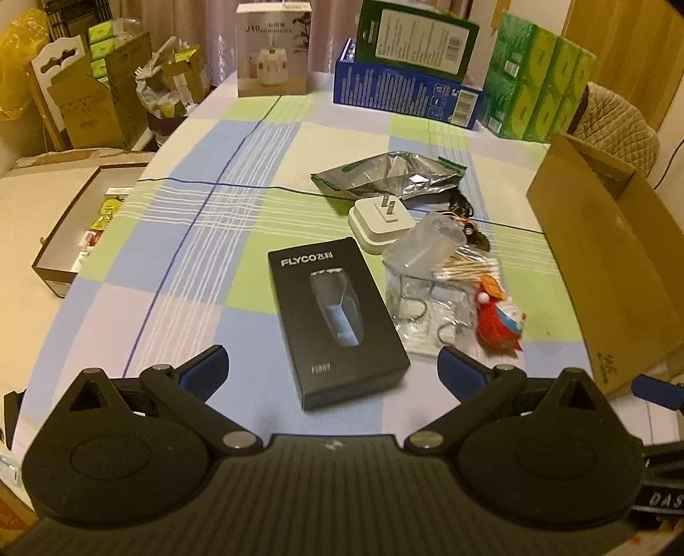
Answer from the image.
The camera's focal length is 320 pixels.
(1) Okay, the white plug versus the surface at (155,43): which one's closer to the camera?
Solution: The white plug.
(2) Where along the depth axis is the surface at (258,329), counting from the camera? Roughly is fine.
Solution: 0.27 metres.
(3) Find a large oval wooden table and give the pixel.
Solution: No large oval wooden table in view.
